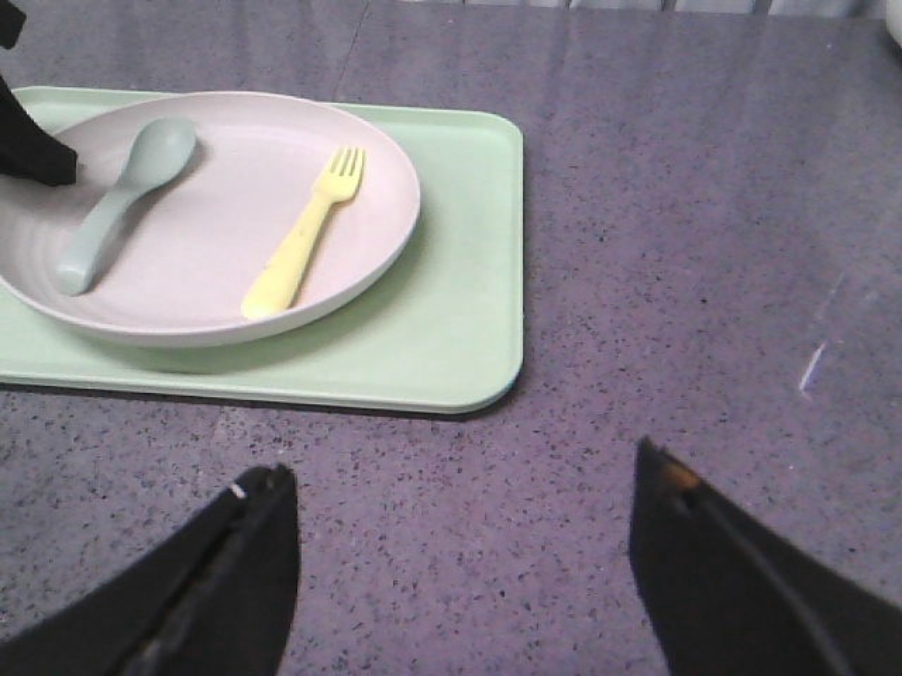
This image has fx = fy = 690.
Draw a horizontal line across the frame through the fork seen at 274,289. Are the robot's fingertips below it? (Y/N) Y
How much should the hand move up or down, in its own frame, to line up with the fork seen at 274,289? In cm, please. down by 3.8
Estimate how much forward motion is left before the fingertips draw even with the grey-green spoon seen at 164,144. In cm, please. 35.7
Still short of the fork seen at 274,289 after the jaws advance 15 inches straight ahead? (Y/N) N
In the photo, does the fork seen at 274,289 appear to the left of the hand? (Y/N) Y
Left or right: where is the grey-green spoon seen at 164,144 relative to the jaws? left
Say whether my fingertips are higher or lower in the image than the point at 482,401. lower
